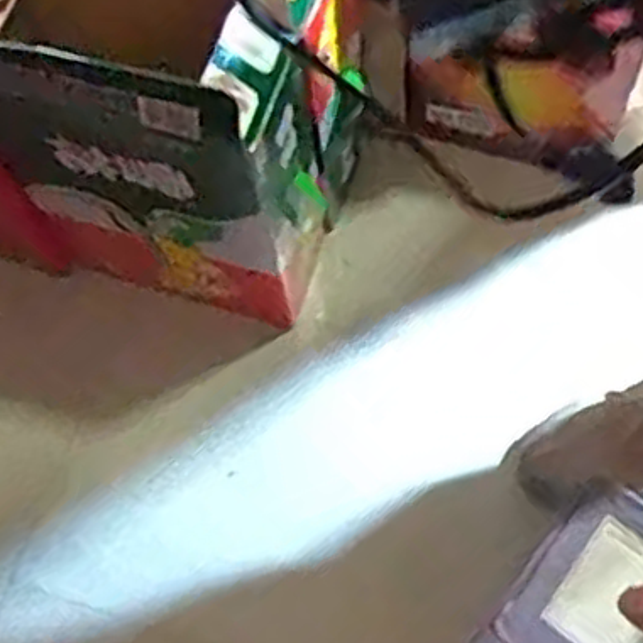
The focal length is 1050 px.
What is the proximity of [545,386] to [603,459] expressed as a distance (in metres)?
0.107

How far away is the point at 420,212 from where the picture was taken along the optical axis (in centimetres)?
122.0

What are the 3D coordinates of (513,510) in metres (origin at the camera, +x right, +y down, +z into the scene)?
(0.206, 0.200, 1.129)

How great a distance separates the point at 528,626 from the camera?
79.6cm

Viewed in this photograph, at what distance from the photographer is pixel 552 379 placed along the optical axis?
3.783 ft

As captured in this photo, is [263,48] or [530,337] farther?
[530,337]

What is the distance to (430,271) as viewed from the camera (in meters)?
1.216

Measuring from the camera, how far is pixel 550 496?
1.096 m

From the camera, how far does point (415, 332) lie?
3.922 ft

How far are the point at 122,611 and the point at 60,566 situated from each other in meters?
0.078

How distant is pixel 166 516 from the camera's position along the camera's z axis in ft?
3.728

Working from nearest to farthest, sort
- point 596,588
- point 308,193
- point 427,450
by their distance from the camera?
point 596,588
point 308,193
point 427,450

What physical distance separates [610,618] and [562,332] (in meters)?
0.434

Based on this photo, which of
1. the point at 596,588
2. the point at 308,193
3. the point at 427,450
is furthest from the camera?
the point at 427,450

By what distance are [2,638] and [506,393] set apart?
569 millimetres

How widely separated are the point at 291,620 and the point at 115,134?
0.541 metres

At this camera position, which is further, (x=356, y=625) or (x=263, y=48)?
(x=356, y=625)

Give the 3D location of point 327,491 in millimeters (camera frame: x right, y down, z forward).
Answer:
(8, 182, 1152)

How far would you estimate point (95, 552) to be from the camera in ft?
3.658

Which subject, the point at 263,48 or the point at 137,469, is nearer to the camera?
the point at 263,48

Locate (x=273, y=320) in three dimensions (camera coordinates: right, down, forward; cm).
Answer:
(-5.4, -0.2, 121.0)

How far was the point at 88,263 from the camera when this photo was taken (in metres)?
1.168

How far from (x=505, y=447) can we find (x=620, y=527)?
32.9 cm
